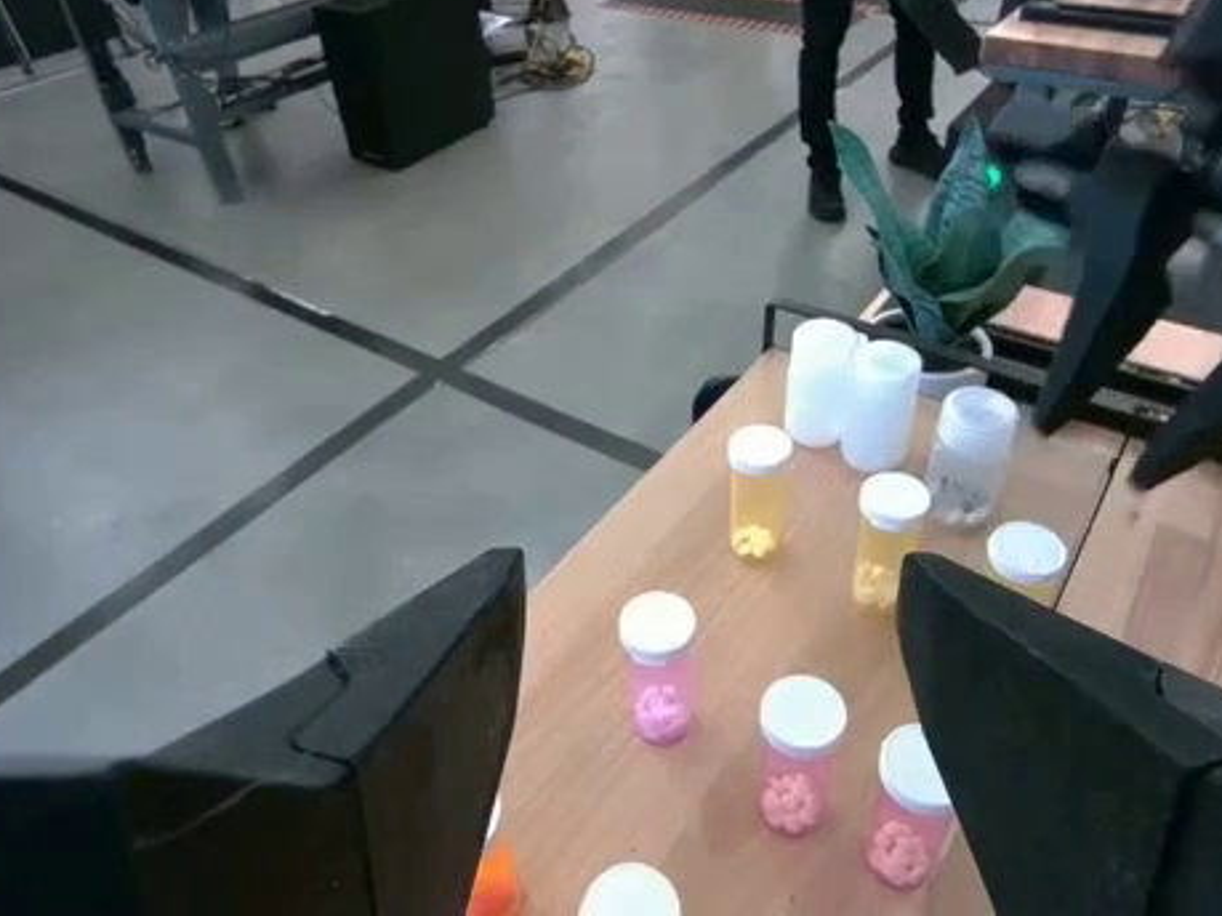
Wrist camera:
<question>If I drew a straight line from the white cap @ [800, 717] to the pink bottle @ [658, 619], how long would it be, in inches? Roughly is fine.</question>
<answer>about 2 in</answer>
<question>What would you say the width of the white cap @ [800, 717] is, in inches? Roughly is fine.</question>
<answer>about 1 in</answer>
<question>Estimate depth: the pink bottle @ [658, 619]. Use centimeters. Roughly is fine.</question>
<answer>about 30 cm</answer>
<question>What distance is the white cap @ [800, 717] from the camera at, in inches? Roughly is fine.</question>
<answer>about 10 in</answer>
